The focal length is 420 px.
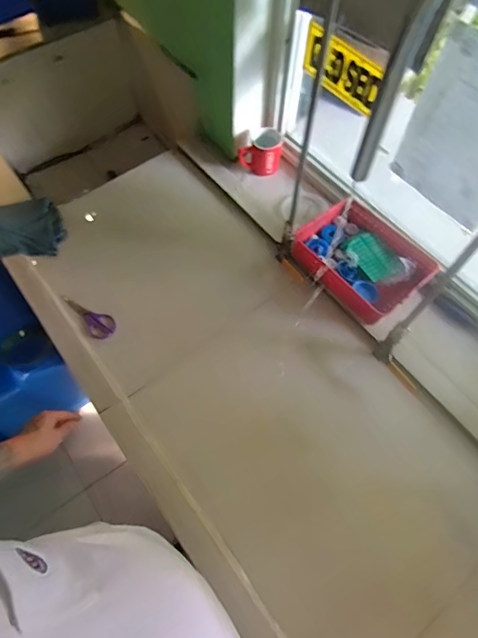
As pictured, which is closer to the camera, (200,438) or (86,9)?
(200,438)

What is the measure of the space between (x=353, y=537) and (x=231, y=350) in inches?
16.24

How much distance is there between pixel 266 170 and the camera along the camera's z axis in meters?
1.089

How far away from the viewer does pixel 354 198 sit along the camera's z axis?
98.7 centimetres

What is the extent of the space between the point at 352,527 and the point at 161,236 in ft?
2.369

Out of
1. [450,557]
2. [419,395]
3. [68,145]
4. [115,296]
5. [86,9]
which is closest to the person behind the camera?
[450,557]

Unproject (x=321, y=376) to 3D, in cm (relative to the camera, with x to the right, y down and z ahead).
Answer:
(16.9, 11.8, 87.5)

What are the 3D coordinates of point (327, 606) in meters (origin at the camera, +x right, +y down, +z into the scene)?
(0.150, 0.488, 0.725)

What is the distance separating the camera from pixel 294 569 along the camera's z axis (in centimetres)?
76.8

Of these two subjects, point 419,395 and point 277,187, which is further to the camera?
point 277,187

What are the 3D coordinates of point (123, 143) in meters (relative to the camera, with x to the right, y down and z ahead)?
(-0.390, -0.594, 1.420)

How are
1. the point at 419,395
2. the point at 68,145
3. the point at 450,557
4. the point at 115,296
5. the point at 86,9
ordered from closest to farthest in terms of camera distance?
the point at 450,557
the point at 419,395
the point at 115,296
the point at 86,9
the point at 68,145

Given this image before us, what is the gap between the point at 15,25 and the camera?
3.573ft

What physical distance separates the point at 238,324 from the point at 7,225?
1.936ft

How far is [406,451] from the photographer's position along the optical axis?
81.9cm

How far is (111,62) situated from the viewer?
1170mm

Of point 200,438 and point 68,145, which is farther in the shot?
point 68,145

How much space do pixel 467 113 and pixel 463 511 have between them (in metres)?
0.674

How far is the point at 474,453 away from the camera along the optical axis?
2.566 feet

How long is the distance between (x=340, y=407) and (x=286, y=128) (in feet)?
2.380

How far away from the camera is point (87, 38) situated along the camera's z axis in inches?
44.11

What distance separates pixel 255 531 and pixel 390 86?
781 millimetres

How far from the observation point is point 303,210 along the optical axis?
103.7cm
